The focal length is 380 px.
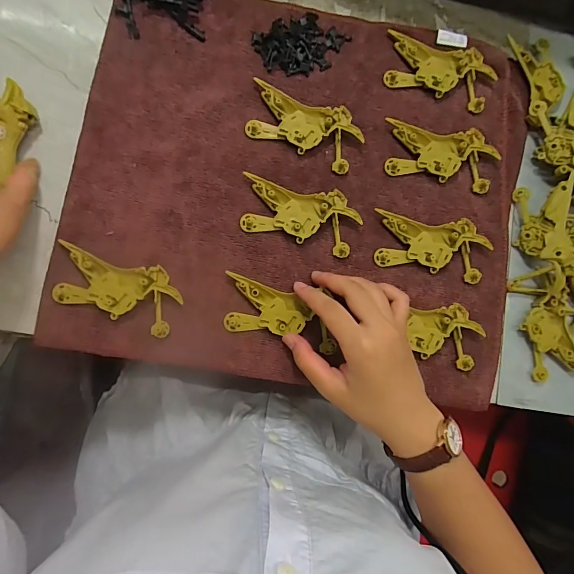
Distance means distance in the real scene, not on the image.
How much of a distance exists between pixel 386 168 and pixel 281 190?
0.10 metres

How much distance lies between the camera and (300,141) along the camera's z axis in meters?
0.33

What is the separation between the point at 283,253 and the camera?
0.33m

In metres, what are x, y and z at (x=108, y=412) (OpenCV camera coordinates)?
(-0.219, 0.154, 0.464)

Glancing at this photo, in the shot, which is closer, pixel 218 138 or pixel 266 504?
pixel 266 504

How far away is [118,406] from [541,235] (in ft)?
1.61

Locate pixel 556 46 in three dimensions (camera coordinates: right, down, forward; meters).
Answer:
(0.265, -0.236, 0.373)

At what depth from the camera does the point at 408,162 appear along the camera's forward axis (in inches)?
13.53

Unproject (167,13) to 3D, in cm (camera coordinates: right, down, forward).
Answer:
(-10.6, -24.4, 33.7)

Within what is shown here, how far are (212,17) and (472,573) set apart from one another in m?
0.50

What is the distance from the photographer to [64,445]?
520 mm

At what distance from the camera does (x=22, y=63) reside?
1.080 ft

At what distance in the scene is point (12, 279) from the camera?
1.042 feet

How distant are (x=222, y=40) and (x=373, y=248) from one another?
0.761 ft

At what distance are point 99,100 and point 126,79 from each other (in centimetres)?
3.0

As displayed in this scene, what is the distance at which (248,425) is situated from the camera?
36.3 cm

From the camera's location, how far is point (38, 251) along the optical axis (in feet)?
1.04

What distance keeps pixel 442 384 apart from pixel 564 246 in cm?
15.9

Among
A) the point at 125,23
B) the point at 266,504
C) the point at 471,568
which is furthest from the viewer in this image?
the point at 125,23

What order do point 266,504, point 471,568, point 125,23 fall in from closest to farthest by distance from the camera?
point 266,504 → point 471,568 → point 125,23

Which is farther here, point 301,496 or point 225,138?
point 225,138

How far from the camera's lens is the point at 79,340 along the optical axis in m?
0.31

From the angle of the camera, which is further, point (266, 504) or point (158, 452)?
point (158, 452)
